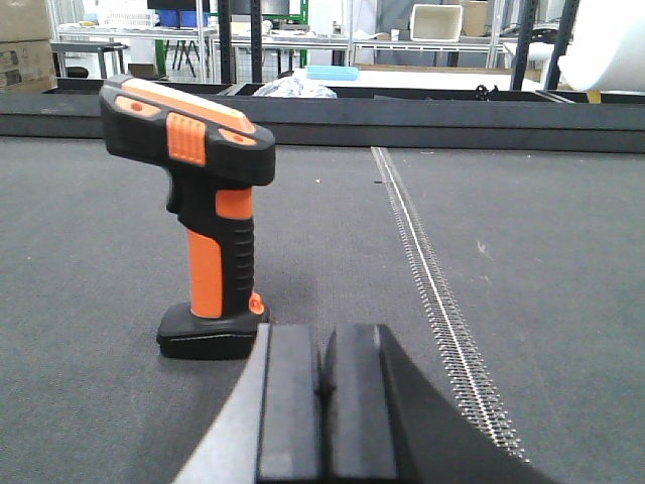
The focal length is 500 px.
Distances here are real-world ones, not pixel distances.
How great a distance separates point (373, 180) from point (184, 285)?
0.37 metres

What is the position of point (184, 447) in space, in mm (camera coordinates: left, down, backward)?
(76, 126, -287)

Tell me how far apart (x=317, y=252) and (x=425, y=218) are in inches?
6.48

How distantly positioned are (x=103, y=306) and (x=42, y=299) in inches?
2.08

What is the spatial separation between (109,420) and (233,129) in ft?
0.62

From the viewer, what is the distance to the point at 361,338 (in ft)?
0.34

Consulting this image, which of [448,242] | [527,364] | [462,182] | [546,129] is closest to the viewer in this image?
[527,364]

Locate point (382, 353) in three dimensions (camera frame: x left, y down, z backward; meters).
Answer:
(-0.013, 0.026, -0.101)

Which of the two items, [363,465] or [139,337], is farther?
[139,337]

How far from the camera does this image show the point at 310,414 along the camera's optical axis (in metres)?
0.08

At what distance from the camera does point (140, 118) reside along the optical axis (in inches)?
11.09

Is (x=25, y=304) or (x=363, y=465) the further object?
(x=25, y=304)

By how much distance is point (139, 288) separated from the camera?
0.44 meters

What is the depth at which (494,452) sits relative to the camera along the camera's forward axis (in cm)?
7.6

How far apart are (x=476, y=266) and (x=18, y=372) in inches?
15.56

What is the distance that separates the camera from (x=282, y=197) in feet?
2.19

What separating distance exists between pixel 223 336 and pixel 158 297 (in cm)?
11.0

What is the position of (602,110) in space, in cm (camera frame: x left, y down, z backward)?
(-50.1, -20.4, -88.8)

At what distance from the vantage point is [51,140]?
898mm

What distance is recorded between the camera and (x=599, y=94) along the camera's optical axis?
1.48m

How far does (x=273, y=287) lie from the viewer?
451 mm

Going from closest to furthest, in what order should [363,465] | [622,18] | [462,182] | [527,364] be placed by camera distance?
1. [363,465]
2. [527,364]
3. [462,182]
4. [622,18]

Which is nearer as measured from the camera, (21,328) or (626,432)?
(626,432)
